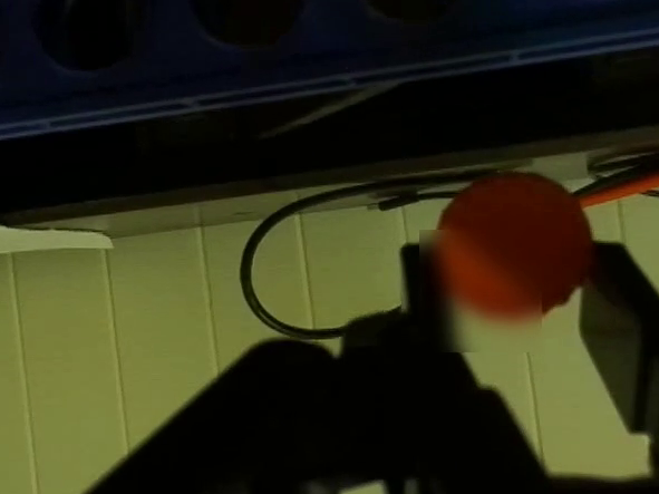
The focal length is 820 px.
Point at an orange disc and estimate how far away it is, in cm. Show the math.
Location: (512, 242)
Edges: (436, 247), (592, 247)
Size in the image = 592 - 436 = 156 px
Real size ~ 3.0 cm
Depth = focal length * real size / size in the image = 820 * 3.0 / 156 = 15.8 cm
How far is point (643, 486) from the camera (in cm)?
9.6
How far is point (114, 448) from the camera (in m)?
0.668
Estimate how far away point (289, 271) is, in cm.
63.8
